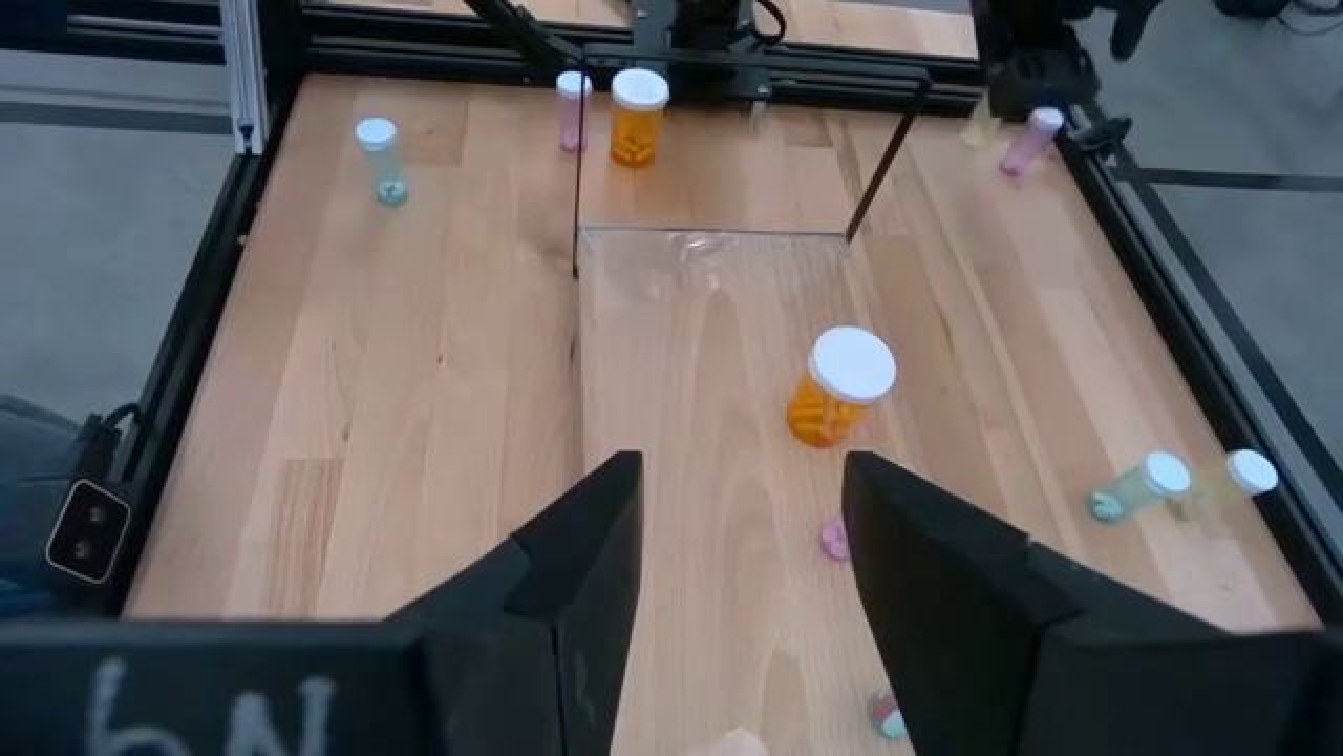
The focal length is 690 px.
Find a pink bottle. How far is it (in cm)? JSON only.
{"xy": [571, 82], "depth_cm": 53.8}
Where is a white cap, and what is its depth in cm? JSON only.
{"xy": [850, 364], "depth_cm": 36.2}
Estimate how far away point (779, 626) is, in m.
0.34
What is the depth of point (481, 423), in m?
0.43
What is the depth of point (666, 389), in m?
0.41
